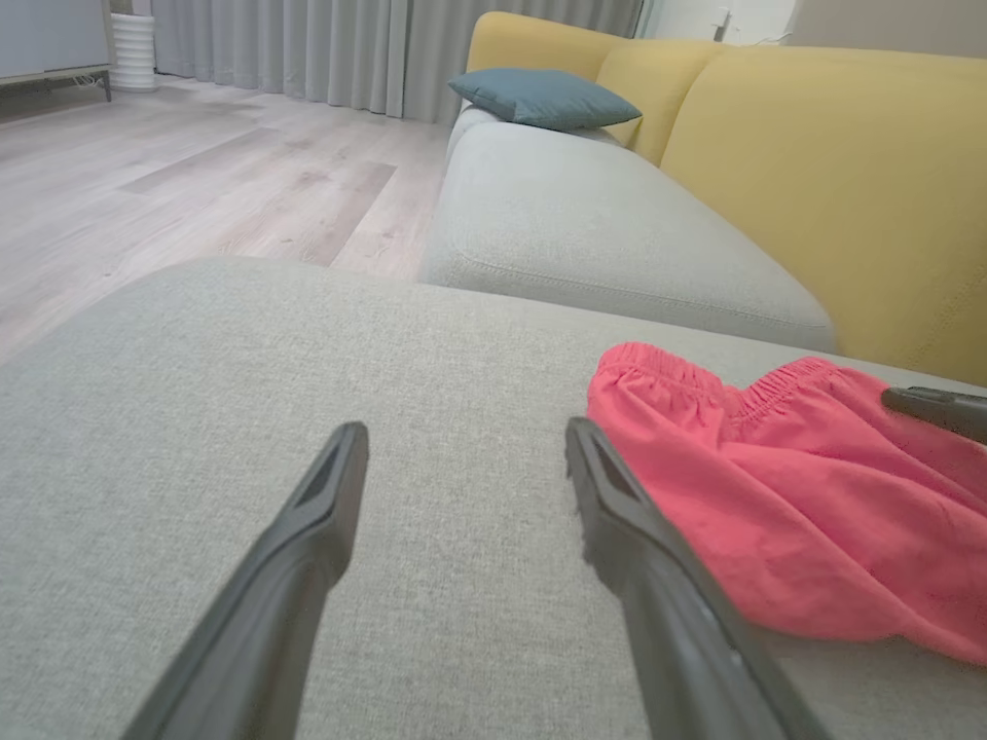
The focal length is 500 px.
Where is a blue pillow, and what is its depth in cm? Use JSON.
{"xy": [543, 99], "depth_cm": 150.5}
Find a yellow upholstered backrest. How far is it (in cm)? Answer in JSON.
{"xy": [913, 171], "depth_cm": 62.2}
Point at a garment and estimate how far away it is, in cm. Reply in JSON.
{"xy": [868, 532], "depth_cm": 19.1}
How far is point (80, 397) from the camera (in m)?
0.26
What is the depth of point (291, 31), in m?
3.13
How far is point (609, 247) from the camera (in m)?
0.65
